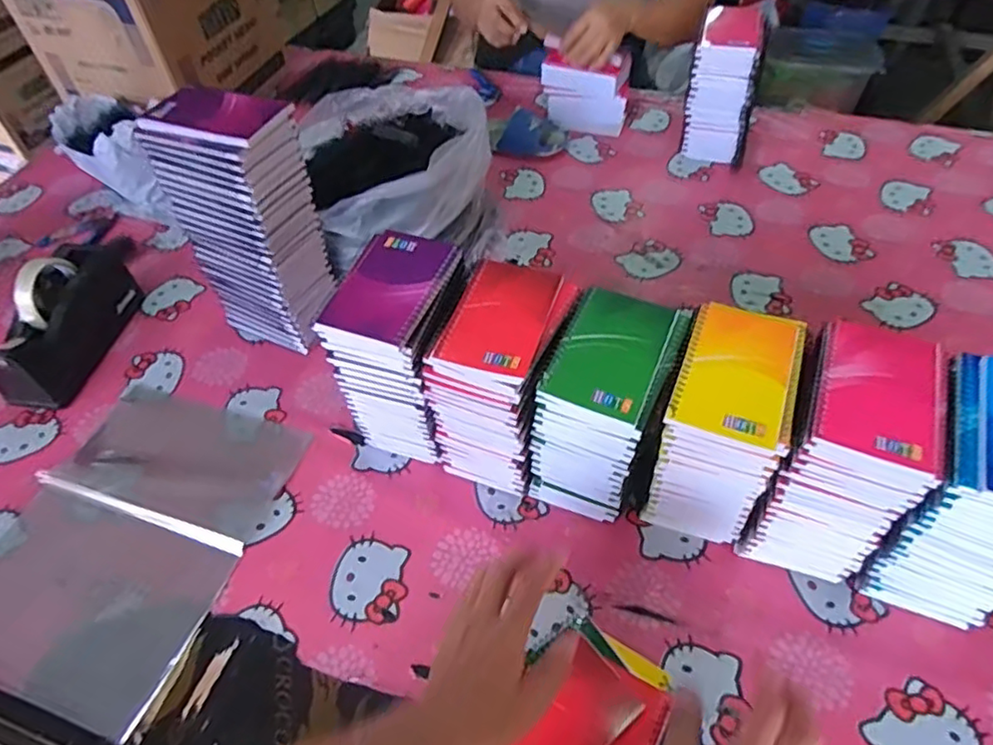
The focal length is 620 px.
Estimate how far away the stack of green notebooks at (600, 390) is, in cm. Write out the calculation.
Edges: (633, 297), (555, 506)
Actual span ~ 21.5 cm
Span in the image = sqrt((633 - 555)**2 + (506 - 297)**2) = 223 px
Distance = focal length * actual span / span in the image = 620 * 21.5 / 223 = 59.8 cm
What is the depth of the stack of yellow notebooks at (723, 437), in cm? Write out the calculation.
Edges: (755, 312), (700, 538)
Actual span ~ 21.6 cm
Span in the image = sqrt((755 - 700)**2 + (538 - 312)**2) = 233 px
Distance = focal length * actual span / span in the image = 620 * 21.6 / 233 = 57.5 cm
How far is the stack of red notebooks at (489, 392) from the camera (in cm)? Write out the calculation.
Edges: (515, 265), (462, 478)
Actual span ~ 21.8 cm
Span in the image = sqrt((515 - 462)**2 + (478 - 265)**2) = 219 px
Distance = focal length * actual span / span in the image = 620 * 21.8 / 219 = 61.7 cm
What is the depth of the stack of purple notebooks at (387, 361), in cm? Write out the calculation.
Edges: (407, 234), (372, 447)
Actual span ~ 22.0 cm
Span in the image = sqrt((407 - 372)**2 + (447 - 234)**2) = 216 px
Distance = focal length * actual span / span in the image = 620 * 22.0 / 216 = 63.1 cm
